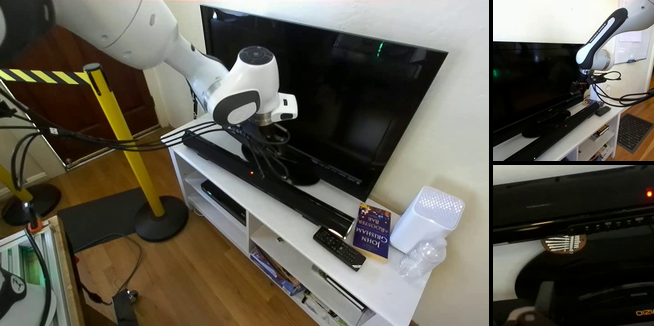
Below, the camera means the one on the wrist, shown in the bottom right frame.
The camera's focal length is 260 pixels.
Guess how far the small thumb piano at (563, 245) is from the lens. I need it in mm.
393 mm
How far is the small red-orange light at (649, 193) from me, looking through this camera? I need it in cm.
31.7 cm
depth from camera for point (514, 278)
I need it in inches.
18.0 in
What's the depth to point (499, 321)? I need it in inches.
15.2 in
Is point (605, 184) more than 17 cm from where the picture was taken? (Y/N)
Y
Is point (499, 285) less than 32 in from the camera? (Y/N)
Y
